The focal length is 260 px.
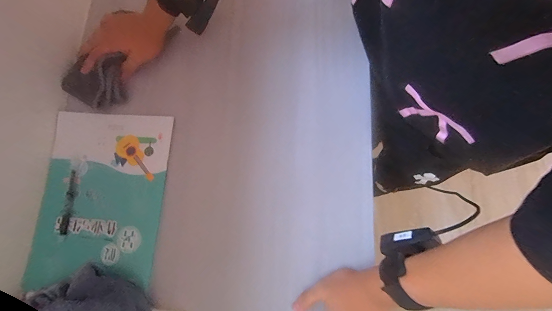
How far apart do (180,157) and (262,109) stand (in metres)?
0.17

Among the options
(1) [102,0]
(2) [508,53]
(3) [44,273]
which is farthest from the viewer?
(1) [102,0]

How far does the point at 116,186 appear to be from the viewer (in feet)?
1.40

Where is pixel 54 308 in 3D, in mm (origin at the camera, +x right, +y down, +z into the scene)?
(-305, 210, 352)

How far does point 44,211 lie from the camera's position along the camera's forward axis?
42.8 centimetres

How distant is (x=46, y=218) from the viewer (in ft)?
1.39

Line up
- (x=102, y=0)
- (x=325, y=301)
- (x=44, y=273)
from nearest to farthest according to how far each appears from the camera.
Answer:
(x=325, y=301) → (x=44, y=273) → (x=102, y=0)

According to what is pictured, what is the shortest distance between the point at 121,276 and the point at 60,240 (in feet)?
0.40

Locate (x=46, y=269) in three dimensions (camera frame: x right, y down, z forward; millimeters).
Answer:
(-355, 176, 396)

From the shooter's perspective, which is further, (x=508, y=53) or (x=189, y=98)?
(x=189, y=98)

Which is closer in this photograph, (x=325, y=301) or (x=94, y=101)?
(x=325, y=301)

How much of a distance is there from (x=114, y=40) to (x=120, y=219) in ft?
1.00

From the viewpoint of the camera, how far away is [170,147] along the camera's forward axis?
17.09 inches

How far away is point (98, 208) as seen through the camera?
0.42 m

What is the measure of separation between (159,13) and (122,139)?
0.22 metres

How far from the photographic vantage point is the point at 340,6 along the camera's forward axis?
0.46 meters

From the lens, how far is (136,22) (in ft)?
1.45

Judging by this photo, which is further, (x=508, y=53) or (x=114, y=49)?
(x=114, y=49)

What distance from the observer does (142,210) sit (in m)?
0.41

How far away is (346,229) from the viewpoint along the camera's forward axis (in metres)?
0.40

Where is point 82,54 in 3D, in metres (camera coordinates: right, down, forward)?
(-0.339, -0.177, 0.450)

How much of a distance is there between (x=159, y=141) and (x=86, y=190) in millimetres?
142

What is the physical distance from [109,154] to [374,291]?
1.529ft
